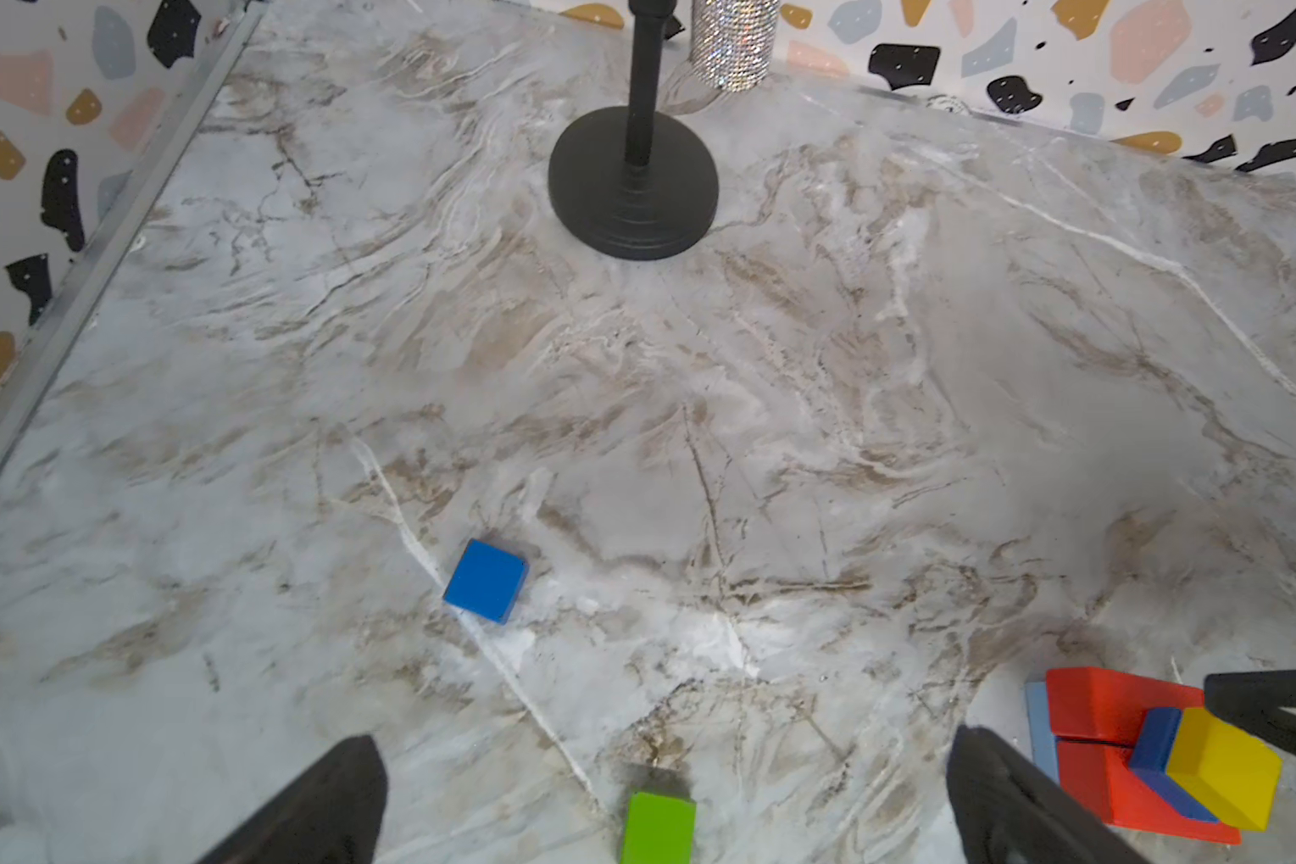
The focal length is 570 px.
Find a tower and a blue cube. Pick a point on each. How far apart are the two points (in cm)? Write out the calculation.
Tower: pixel (1135, 756), depth ≈ 25.0 cm
Blue cube: pixel (486, 581), depth ≈ 27.4 cm
Gap across the image ≈ 29.9 cm
Depth gap = 27.4 − 25.0 = 2.4 cm
Distance = √(gap across the image² + depth gap²) = √(29.9² + 2.4²) = 30.0 cm
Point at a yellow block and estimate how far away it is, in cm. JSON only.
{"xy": [1220, 769], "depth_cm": 22.6}
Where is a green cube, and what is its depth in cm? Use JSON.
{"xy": [656, 837], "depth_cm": 24.6}
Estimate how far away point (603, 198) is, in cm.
36.8
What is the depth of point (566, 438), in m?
0.321
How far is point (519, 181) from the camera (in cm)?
38.2
